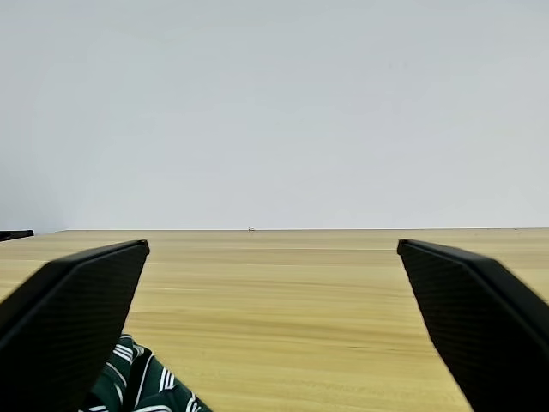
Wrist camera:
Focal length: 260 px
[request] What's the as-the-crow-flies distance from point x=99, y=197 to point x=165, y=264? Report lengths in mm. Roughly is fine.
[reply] 494 mm
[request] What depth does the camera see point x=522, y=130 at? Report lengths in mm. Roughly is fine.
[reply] 588 mm
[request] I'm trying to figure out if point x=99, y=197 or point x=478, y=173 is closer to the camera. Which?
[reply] point x=478, y=173
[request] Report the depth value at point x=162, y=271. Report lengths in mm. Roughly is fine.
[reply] 450 mm
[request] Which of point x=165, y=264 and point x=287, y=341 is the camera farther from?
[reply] point x=165, y=264
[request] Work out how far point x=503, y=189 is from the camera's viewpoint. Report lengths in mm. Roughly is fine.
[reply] 622 mm
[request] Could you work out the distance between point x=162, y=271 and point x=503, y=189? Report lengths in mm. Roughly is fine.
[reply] 780 mm
